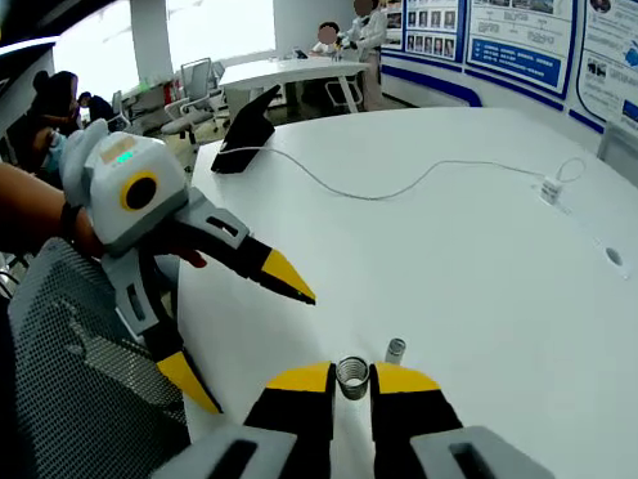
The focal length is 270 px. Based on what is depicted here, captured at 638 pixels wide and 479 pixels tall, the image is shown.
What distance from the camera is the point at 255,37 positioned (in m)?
3.10

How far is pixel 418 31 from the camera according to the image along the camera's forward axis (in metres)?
2.44

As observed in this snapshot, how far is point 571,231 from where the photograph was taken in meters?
0.29

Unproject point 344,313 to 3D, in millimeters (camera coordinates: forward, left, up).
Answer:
(249, -23, -70)

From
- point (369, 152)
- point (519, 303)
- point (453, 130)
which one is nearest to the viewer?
point (519, 303)

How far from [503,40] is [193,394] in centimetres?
280.0

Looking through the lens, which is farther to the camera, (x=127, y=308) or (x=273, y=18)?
(x=273, y=18)

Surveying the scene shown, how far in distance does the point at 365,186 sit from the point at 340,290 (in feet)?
0.65

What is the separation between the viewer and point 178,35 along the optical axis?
2.67 meters

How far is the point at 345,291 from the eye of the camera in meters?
0.27

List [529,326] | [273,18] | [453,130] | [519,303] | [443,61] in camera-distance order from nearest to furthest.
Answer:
[529,326], [519,303], [453,130], [443,61], [273,18]

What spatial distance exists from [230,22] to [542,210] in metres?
4.28

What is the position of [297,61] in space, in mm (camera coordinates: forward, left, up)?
(2304, 267, 1778)

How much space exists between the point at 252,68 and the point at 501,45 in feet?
7.59

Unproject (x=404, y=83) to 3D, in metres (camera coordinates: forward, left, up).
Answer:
(3.155, -1.117, 2.161)

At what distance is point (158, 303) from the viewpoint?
16.3 centimetres

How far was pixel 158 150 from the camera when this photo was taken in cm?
14.4

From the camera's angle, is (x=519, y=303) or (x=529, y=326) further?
(x=519, y=303)

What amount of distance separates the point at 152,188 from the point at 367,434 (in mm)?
226

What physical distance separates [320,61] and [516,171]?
2.33 metres

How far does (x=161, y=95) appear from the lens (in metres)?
3.03

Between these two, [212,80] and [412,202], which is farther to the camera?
[212,80]

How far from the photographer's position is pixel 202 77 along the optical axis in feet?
6.80
